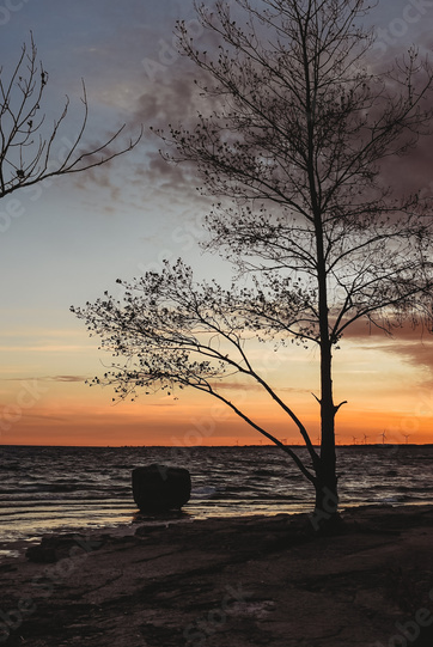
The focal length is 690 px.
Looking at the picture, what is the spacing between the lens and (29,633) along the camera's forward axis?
731 centimetres

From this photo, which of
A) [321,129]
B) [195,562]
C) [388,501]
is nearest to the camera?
[195,562]

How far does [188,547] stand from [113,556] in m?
1.19

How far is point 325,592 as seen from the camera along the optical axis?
791cm

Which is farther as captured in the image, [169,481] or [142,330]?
[169,481]

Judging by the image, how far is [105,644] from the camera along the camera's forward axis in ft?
22.4

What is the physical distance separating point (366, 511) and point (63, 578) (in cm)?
880

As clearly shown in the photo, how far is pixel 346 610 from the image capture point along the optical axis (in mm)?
7091

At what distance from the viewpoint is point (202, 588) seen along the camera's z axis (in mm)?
8615

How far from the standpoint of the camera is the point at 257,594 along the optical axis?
807cm

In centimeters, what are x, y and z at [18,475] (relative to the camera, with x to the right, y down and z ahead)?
(-1699, 1296, 6363)

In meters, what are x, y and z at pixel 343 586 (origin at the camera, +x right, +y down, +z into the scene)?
(1.46, 2.95, 8.06)

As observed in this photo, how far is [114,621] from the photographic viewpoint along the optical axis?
7.61 meters

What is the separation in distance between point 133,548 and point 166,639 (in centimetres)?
548

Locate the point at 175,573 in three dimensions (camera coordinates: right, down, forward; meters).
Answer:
(-0.52, 3.30, 9.69)

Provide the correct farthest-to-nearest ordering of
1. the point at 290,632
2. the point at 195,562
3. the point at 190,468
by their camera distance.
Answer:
the point at 190,468 → the point at 195,562 → the point at 290,632

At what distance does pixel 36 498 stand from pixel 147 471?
11.7 meters

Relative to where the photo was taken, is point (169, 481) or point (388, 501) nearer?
point (169, 481)

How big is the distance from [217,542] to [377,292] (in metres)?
5.00

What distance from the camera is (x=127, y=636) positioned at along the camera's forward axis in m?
7.00

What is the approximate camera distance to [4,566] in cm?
1186

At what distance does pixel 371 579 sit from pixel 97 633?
10.2 feet

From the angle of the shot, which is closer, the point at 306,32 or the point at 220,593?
the point at 220,593
